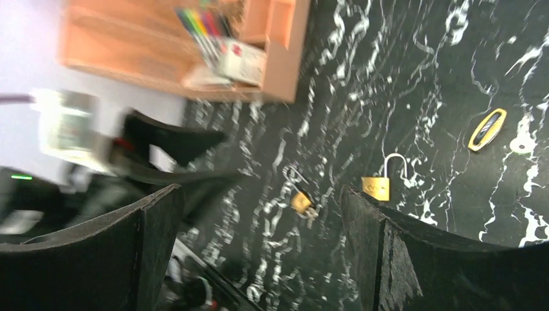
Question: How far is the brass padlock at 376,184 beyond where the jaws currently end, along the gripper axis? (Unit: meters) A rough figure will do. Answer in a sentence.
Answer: Looking down the gripper's axis, the fingertips are behind the brass padlock at 376,184 by 0.14 meters.

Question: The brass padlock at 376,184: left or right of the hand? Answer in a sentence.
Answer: Aligning the TCP with the brass padlock at 376,184 requires a shift to the right.

